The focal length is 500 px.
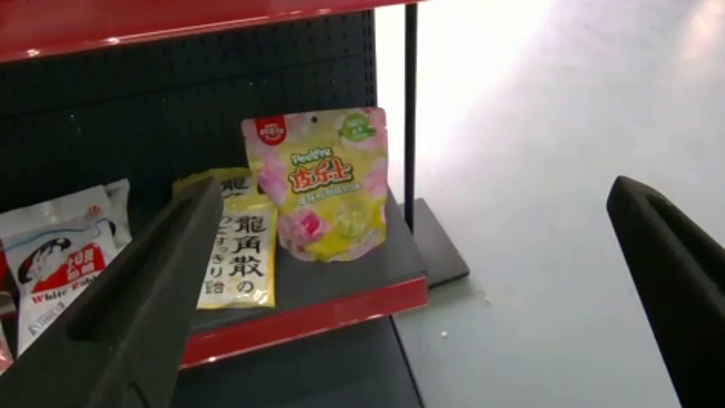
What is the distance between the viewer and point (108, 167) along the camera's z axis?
0.79 metres

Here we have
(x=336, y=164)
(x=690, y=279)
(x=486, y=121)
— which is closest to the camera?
(x=690, y=279)

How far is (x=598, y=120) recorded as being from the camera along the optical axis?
1.77 meters

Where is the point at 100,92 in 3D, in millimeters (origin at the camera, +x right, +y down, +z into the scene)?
(-363, -154, 709)

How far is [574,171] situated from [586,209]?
6.66 inches

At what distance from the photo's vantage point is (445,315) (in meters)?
1.22

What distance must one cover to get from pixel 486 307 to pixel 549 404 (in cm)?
25.9

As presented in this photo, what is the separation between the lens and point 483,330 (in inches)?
47.11

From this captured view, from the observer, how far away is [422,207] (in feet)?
4.54

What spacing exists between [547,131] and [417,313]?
88.1 centimetres

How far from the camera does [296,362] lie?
40.45 inches

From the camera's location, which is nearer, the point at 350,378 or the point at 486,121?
the point at 350,378

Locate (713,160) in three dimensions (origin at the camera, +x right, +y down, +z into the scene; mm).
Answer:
(1180, -146, 1655)

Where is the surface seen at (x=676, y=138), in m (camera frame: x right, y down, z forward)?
(1.094, -0.226, 1.719)

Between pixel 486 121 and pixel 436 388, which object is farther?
pixel 486 121

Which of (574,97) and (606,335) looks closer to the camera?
(606,335)

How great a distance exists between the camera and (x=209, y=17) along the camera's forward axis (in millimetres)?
360

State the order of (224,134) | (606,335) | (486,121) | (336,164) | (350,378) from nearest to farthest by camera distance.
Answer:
(336,164), (224,134), (350,378), (606,335), (486,121)

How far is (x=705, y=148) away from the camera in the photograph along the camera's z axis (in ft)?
5.55

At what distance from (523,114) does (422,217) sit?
2.243 ft

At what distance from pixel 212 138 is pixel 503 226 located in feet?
2.98

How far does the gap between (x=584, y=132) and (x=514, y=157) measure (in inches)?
11.98

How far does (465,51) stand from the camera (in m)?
2.04
